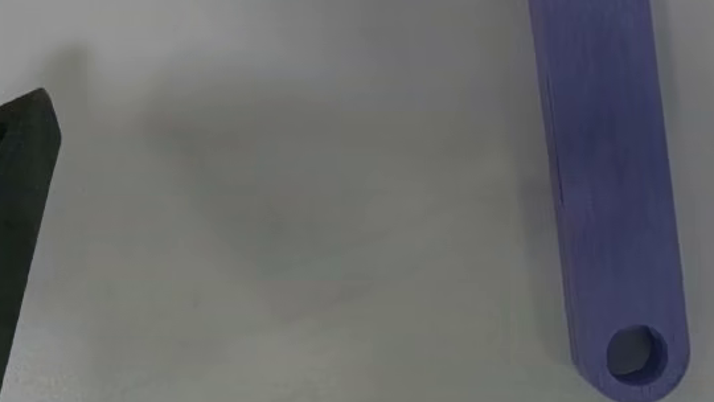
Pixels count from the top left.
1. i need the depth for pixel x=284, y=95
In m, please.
That's 0.144 m.
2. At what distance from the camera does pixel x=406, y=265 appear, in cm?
Roughly 14.6 cm from the viewpoint.
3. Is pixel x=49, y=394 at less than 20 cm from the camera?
yes
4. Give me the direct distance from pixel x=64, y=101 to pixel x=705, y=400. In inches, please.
Approximately 4.8 in.
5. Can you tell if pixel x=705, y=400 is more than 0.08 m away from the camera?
yes
